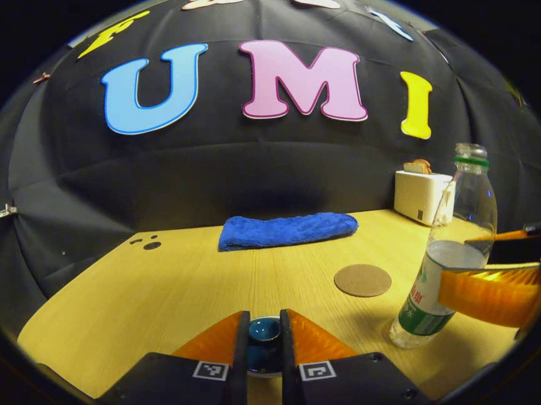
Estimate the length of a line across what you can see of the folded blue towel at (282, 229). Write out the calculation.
Actual span ~ 34.0 cm
Edges: (221, 234), (358, 224)
Span in pixels = sqrt((358 - 221)**2 + (234 - 224)**2) = 137 px
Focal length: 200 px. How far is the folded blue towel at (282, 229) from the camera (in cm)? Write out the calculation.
Depth = focal length * actual span / span in pixels = 200 * 34.0 / 137 = 49.6 cm
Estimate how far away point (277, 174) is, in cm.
52.6
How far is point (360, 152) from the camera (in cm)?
50.0
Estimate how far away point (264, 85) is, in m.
0.40
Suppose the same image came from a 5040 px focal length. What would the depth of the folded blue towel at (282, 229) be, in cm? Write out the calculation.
Depth = focal length * actual span / span in pixels = 5040 * 34.0 / 137 = 1250.8 cm
